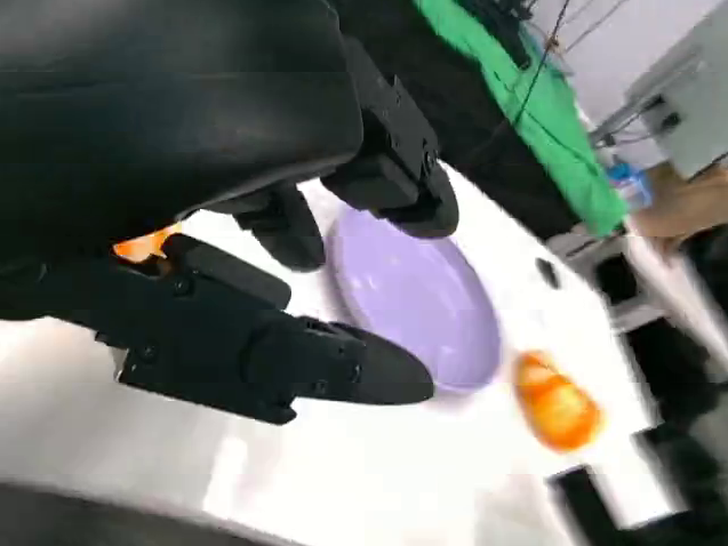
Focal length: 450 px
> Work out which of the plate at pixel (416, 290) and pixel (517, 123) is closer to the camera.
the plate at pixel (416, 290)
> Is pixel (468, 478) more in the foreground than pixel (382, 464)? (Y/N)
N
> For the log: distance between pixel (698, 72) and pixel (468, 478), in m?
1.382 m
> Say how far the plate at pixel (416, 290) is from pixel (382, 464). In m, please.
0.175 m
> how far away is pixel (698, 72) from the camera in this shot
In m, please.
1.196 m
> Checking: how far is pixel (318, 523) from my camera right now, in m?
0.244 m
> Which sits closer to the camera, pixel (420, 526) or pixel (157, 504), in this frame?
pixel (157, 504)
